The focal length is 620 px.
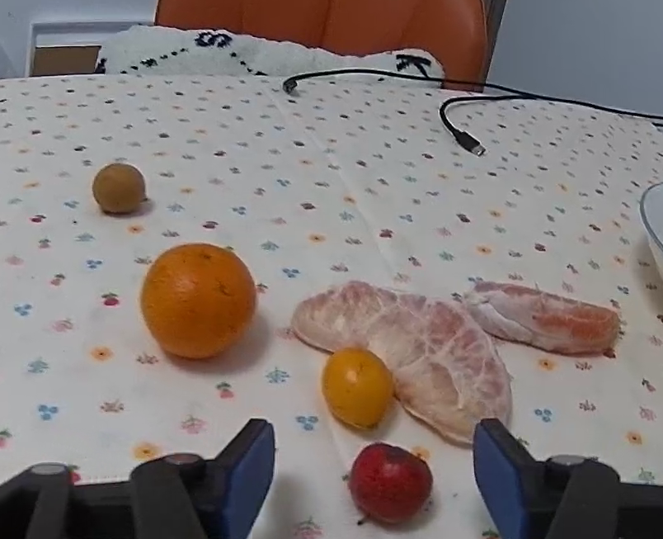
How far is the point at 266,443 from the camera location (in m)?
0.139

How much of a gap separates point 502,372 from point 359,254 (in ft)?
0.350

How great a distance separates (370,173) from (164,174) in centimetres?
12.4

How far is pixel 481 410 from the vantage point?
20.0 cm

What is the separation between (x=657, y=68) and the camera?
3.769 feet

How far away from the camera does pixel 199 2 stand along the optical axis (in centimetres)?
81.3

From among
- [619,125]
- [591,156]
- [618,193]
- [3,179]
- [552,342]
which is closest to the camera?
[552,342]

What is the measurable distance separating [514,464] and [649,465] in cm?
12.7

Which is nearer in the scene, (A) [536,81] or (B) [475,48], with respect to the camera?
(B) [475,48]

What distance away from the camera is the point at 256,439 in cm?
13.3

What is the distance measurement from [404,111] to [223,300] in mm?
335

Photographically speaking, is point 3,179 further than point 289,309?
Yes

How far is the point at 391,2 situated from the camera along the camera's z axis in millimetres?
844

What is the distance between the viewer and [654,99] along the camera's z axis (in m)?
1.167

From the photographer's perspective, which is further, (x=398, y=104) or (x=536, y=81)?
(x=536, y=81)

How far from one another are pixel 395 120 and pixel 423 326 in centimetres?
28.1

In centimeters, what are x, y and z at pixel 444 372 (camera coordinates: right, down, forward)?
(3.9, 3.6, 21.0)

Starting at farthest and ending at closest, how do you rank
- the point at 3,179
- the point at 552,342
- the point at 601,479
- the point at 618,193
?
1. the point at 618,193
2. the point at 3,179
3. the point at 552,342
4. the point at 601,479

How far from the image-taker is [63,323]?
22.5cm

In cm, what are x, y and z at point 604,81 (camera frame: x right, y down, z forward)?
(64.8, -45.8, 132.2)

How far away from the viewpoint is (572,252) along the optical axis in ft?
1.076

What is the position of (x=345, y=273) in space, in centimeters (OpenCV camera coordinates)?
(0.6, 0.2, 28.1)

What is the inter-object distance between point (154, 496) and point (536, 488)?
6.7 cm
